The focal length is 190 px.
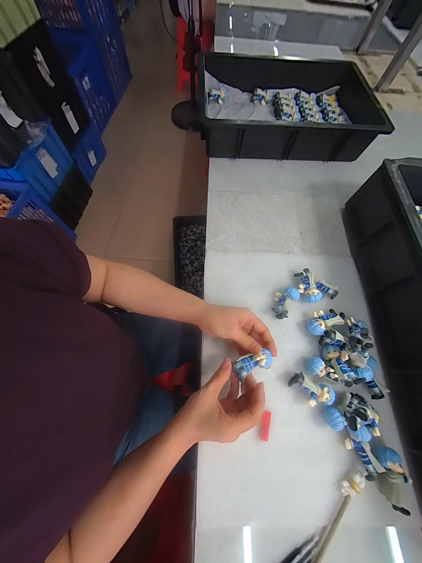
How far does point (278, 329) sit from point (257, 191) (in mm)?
329

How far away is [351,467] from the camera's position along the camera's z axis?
0.267 meters

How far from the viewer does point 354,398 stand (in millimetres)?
281

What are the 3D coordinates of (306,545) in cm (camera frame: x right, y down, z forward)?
(12.1, 33.4, 23.9)

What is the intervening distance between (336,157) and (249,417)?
628 mm

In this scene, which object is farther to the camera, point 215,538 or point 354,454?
point 354,454

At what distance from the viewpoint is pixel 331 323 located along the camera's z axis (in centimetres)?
31.9

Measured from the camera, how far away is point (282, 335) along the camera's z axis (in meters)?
0.334

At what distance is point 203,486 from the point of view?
0.823ft

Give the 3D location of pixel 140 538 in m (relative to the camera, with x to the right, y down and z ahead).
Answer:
(-0.205, 0.745, 0.546)

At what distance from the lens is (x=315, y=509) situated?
248 mm

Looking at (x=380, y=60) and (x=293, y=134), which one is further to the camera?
(x=380, y=60)

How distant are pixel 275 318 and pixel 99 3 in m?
2.803

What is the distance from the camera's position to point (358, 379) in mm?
275

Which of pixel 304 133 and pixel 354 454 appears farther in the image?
pixel 304 133

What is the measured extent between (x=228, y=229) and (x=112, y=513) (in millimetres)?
468

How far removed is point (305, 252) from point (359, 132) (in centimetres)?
32.0

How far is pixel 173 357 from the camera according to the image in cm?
52.4

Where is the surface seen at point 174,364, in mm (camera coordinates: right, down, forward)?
(-102, 235, 530)

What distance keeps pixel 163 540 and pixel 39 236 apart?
2.834 ft

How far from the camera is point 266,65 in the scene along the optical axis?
54.5cm

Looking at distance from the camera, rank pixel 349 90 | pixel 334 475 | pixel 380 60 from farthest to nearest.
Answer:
1. pixel 380 60
2. pixel 349 90
3. pixel 334 475

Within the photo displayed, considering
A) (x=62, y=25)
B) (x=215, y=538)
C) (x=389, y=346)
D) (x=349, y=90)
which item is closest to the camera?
(x=215, y=538)
